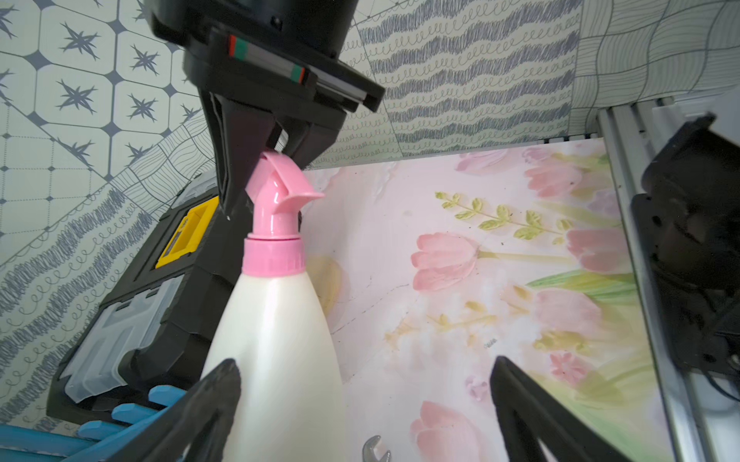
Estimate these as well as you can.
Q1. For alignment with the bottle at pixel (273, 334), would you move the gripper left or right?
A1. Left, judging by the image.

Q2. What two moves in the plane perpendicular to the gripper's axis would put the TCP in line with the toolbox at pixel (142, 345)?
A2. Go 215mm left and 123mm down.

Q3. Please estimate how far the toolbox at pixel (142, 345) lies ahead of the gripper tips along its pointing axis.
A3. 112mm.

